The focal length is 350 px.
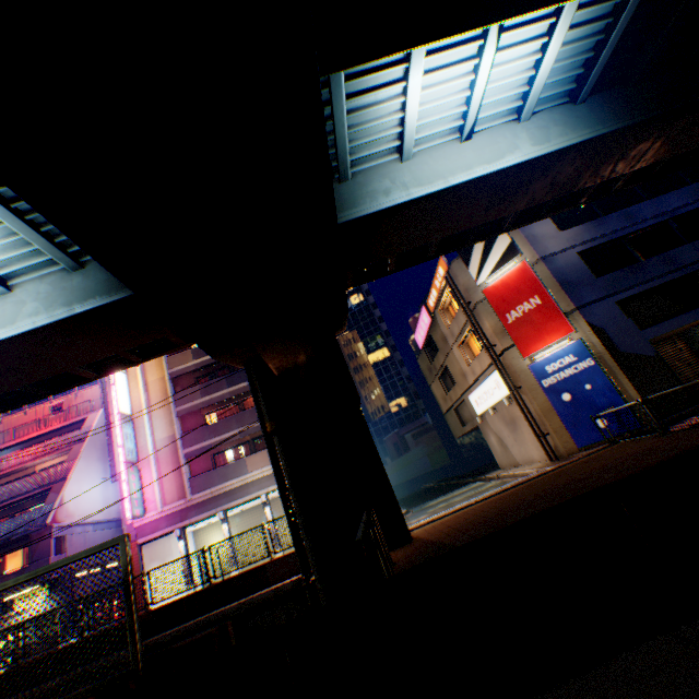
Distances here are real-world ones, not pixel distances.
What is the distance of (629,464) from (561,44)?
10.3m

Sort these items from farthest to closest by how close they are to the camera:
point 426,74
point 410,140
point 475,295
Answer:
point 475,295, point 410,140, point 426,74

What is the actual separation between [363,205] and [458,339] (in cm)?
1661

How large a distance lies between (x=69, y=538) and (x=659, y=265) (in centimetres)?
3789

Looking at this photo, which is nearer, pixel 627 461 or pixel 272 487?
pixel 627 461

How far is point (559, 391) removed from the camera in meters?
16.5

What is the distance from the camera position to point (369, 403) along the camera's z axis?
5134cm

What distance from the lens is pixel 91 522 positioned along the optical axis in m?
25.4

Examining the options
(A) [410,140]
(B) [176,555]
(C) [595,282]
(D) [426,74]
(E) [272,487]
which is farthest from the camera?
(B) [176,555]

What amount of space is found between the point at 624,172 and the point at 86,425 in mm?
38778

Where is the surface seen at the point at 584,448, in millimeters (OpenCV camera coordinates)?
(10764, 4521, 15984)

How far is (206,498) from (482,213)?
23.2 metres

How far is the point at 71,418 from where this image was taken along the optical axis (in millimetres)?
31438

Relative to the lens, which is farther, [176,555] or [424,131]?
[176,555]

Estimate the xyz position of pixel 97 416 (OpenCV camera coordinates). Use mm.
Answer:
(-22228, 5931, 30859)

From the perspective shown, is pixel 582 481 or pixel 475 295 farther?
pixel 475 295

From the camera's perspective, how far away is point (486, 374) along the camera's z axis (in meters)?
21.3

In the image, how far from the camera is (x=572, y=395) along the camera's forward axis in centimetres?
1608

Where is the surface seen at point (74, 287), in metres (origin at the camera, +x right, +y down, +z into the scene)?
(-6.61, -1.49, 8.41)

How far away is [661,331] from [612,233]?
5.41 metres

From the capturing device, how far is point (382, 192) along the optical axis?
8.98 meters

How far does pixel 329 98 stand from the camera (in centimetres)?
754

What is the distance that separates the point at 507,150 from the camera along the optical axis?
9281mm
